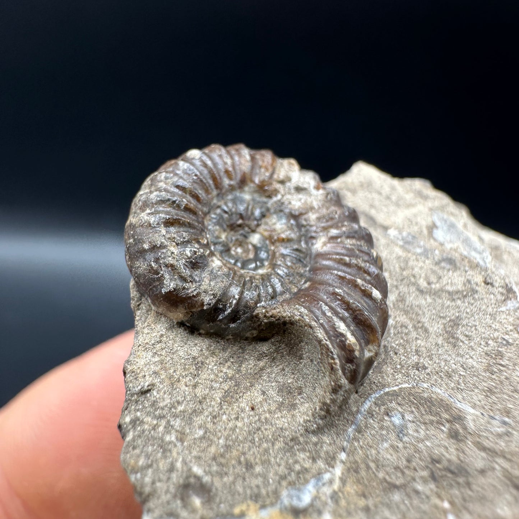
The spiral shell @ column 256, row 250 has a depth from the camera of 0.05 metres.
